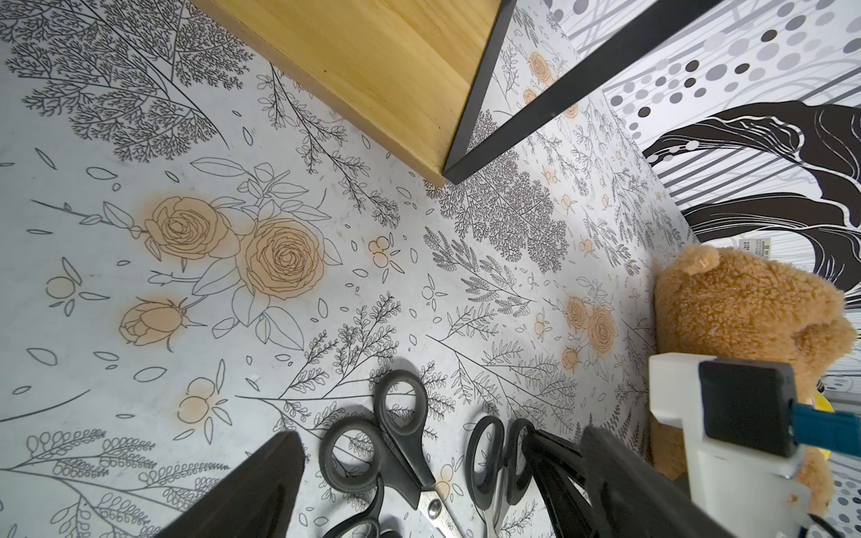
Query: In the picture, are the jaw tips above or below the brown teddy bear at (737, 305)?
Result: below
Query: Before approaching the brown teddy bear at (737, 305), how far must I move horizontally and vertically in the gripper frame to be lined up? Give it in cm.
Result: 27.0 cm to the right; 6.1 cm down
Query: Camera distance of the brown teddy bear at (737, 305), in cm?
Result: 27.2 cm
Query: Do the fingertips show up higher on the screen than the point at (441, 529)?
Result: yes
